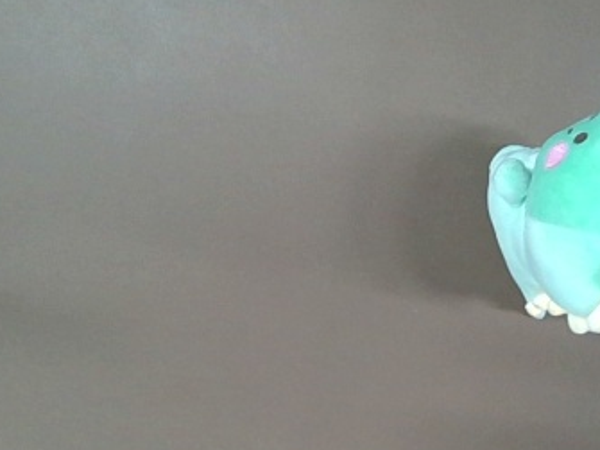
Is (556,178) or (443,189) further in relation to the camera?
(443,189)

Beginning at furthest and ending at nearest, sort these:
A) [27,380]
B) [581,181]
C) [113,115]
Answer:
[27,380] > [113,115] > [581,181]

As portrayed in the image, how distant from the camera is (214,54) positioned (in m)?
0.559

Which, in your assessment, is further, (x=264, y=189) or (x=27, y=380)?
(x=27, y=380)

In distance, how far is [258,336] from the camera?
58.1cm

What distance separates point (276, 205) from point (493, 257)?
179 mm

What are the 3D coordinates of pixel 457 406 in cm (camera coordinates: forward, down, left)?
(56.4, 15.2, -13.3)

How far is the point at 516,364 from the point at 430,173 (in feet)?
0.569

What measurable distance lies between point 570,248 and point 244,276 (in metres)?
0.280

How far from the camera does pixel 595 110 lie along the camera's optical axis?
1.716 ft

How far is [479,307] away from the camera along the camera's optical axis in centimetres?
55.3

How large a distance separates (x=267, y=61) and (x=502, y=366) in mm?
308

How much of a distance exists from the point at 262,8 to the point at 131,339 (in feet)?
0.949

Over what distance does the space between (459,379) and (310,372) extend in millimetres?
125

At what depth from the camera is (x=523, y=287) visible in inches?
20.05

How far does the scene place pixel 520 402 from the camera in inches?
21.91

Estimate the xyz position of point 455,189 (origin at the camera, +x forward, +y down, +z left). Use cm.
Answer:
(54.5, -2.8, -12.3)

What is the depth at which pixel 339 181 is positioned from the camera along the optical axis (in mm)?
557

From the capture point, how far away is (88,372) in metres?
0.606

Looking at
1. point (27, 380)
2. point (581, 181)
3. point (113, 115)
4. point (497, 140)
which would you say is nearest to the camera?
point (581, 181)

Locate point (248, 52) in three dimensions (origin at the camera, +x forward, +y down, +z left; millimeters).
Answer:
(556, -131, 38)

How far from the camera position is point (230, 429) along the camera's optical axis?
1.951 feet

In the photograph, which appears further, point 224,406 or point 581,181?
point 224,406
